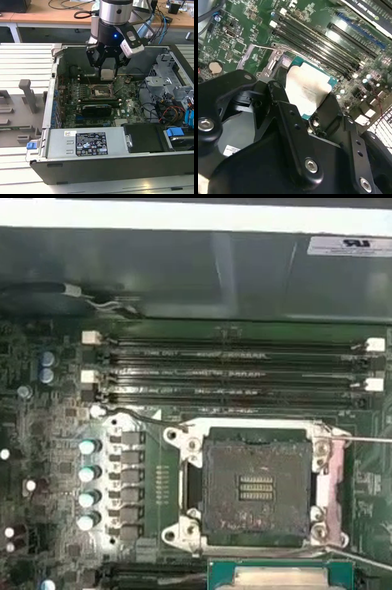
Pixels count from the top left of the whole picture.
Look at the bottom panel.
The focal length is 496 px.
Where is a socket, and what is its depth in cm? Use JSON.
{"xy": [250, 488], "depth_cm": 27.3}
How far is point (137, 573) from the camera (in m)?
0.274
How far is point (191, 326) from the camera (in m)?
0.274
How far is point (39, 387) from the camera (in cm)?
27.4
